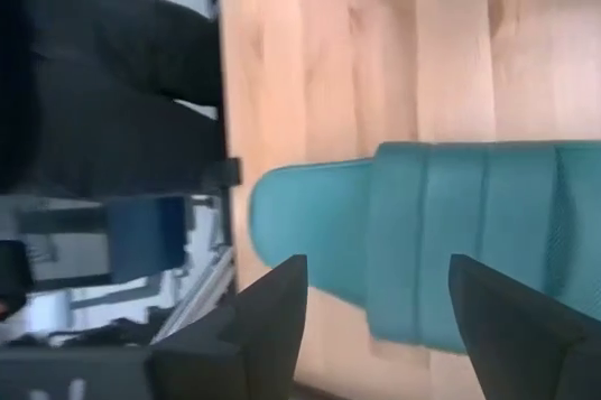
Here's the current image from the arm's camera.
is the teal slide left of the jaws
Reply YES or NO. NO
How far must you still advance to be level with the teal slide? 3.8cm
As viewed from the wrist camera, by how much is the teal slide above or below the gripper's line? Up: 0.1cm
